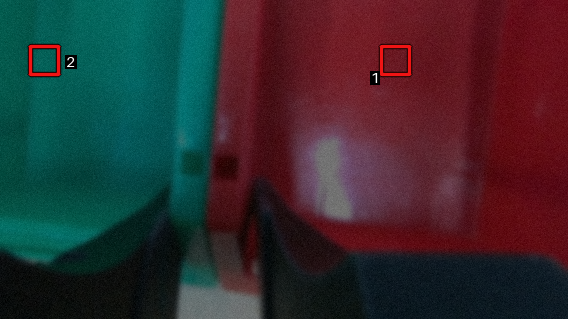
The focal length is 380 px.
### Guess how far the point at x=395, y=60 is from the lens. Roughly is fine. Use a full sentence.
Measured from the camera, the point at x=395, y=60 is 0.17 m away.

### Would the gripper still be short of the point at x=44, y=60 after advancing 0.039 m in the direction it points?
Yes

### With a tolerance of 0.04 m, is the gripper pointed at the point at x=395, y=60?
No

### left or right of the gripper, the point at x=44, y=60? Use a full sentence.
In the photo, the point at x=44, y=60 is found to the left of the gripper.

